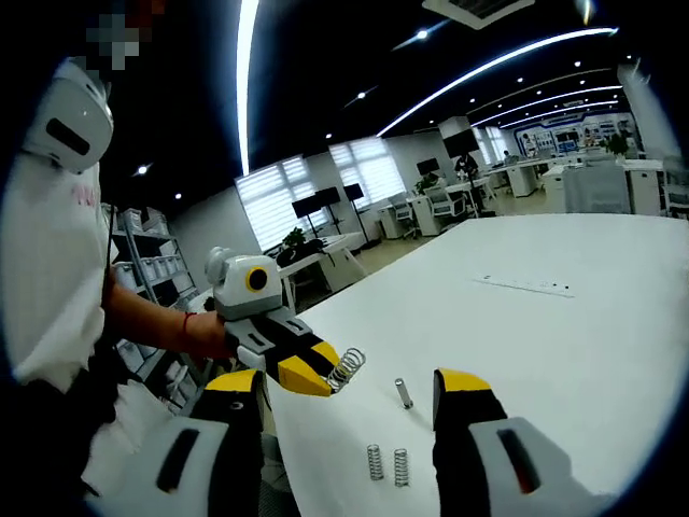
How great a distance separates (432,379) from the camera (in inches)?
12.55

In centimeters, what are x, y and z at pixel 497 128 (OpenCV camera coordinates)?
(498.2, -461.7, 531.5)

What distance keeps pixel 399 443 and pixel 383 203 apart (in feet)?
17.817

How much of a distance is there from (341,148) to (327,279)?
3477mm

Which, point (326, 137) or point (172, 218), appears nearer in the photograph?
point (172, 218)

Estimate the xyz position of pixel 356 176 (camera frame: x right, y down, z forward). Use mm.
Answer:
(188, -2141, 5068)

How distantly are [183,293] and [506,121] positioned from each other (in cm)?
950.8

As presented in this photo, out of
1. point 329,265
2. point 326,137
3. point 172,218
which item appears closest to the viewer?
point 329,265

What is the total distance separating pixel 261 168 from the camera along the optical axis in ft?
14.158

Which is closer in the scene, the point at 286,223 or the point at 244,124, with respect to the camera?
the point at 244,124

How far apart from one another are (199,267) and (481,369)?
4943 millimetres

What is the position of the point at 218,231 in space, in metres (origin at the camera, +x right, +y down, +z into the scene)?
(-2.699, -0.736, 4.090)

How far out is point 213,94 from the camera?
175.6cm

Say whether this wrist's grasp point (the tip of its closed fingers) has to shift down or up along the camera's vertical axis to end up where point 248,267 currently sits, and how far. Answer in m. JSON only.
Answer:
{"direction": "up", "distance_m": 0.061}

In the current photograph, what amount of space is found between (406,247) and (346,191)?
189.6 cm

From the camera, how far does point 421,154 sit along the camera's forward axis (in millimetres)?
5669

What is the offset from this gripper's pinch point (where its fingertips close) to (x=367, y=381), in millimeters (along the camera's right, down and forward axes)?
(30, 149, 252)

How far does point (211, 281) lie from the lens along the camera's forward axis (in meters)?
0.221

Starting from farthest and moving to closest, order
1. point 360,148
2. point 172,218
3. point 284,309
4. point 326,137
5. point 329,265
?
point 360,148 → point 326,137 → point 172,218 → point 329,265 → point 284,309

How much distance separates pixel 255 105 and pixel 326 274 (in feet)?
8.940

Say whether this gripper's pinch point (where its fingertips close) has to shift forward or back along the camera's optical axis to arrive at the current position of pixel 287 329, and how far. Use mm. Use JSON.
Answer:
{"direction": "forward", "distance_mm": 106}

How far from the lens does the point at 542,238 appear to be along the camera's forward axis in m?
0.558

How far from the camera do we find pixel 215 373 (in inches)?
81.94

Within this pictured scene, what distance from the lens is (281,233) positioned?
14.940 ft

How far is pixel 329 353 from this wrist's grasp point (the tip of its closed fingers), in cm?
8.2

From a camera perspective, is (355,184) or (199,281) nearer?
(199,281)

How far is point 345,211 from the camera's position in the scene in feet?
16.390
